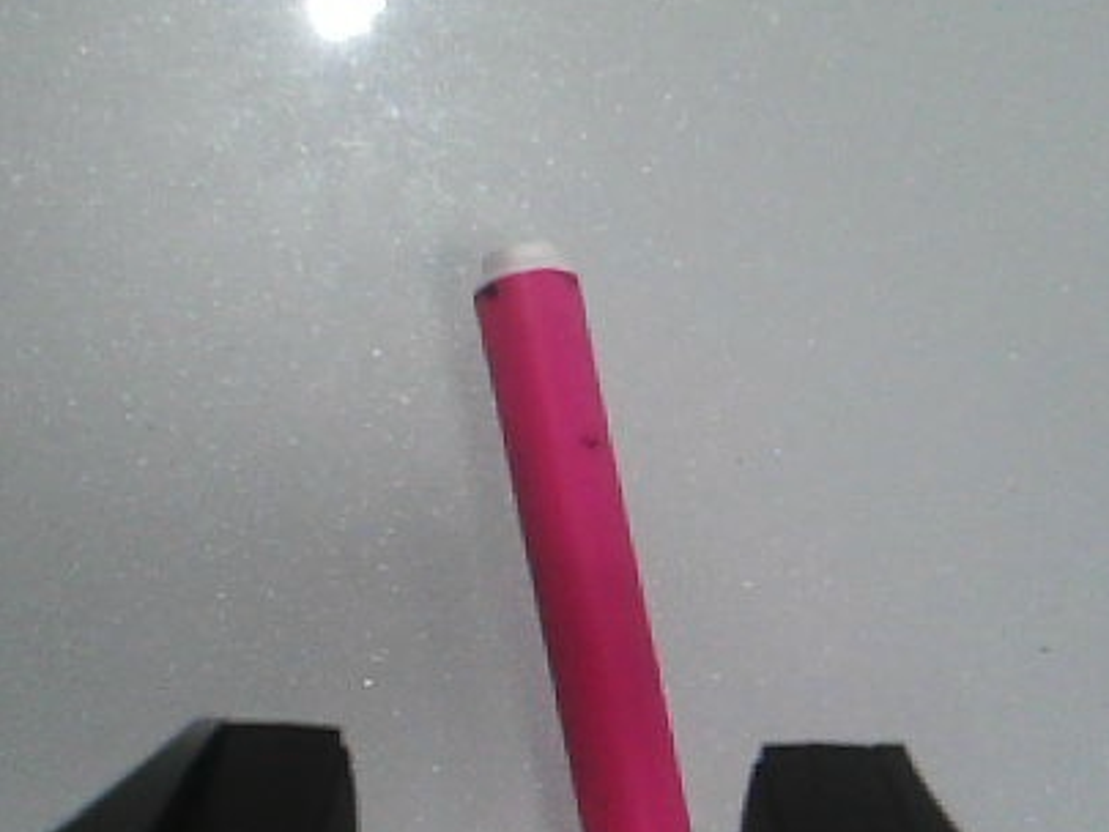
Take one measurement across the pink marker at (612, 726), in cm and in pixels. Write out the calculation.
Real span ≈ 1.4 cm
Endpoints: (566, 736), (665, 716)
Apparent span = √((665 - 566)² + (736 - 716)²) = 101 px
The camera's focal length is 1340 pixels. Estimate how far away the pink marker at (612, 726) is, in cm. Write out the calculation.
Distance from the camera = focal length · real span / apparent span = 1340 · 1.4 / 101 = 18.6 cm
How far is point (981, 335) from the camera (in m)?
0.21
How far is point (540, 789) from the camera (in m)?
0.20
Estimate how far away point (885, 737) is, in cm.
19.9
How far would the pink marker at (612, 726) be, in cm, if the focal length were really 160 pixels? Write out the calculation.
Distance from the camera = focal length · real span / apparent span = 160 · 1.4 / 101 = 2.2 cm
